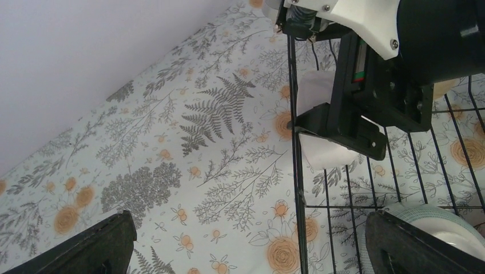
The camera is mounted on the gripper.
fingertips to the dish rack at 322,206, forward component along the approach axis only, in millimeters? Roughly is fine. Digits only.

172

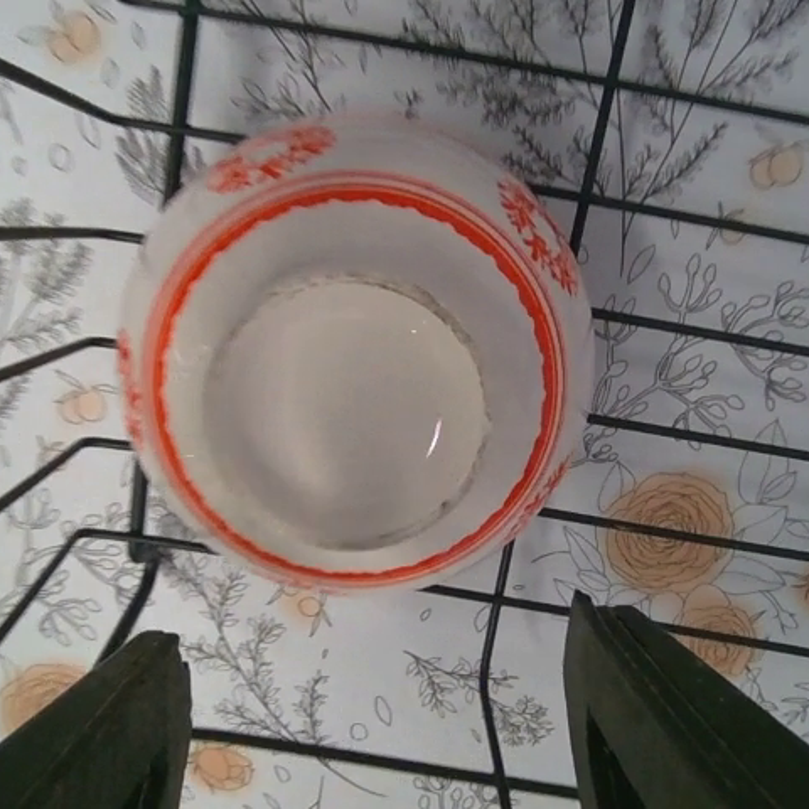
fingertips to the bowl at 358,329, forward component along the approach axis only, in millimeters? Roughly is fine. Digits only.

49

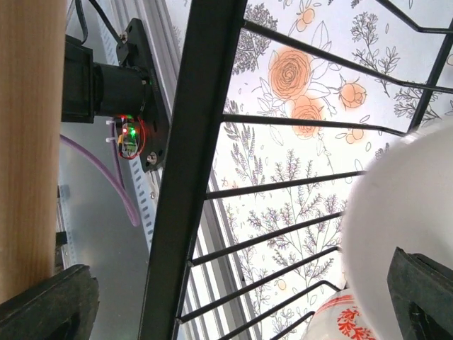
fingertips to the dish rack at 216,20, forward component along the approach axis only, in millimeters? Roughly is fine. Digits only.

15

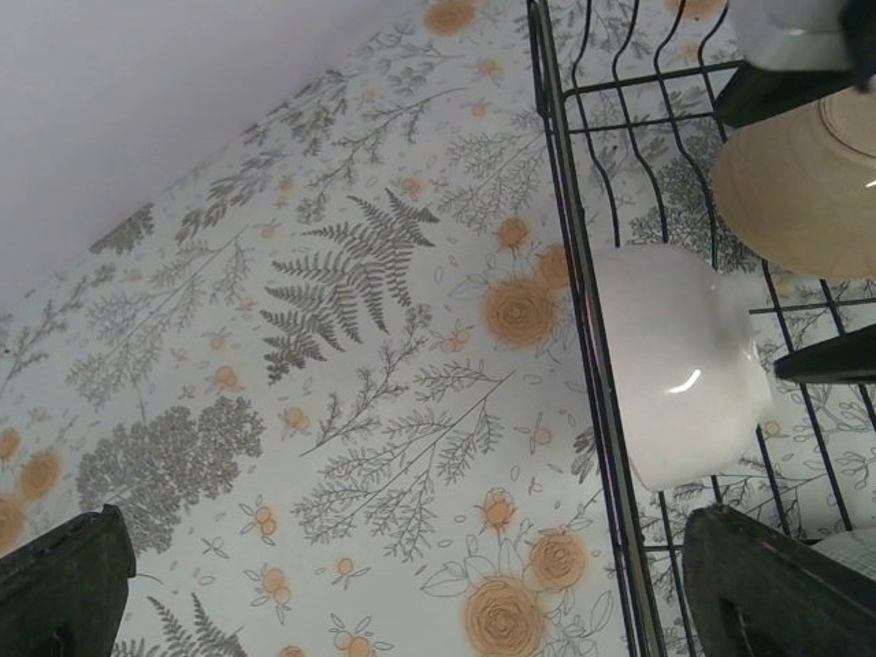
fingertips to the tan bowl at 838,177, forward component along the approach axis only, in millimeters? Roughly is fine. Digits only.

209

